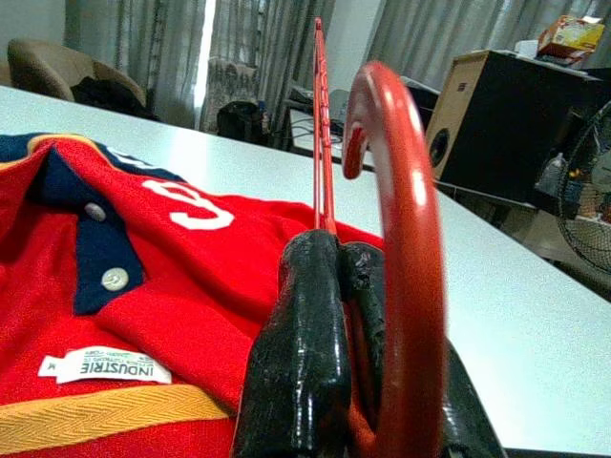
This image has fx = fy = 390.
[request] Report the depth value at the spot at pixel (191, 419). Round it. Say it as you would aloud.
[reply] Sixteen centimetres
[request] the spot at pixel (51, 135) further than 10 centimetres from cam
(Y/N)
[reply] Y
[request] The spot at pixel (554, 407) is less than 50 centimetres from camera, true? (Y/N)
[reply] Y
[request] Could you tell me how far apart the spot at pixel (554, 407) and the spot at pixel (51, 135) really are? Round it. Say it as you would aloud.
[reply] Thirty-nine centimetres
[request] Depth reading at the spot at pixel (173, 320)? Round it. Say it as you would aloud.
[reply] Twenty centimetres
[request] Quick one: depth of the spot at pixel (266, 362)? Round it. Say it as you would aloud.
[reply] Six centimetres
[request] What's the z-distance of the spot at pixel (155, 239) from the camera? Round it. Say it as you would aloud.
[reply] Twenty-three centimetres
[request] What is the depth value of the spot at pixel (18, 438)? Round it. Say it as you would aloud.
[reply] Fourteen centimetres
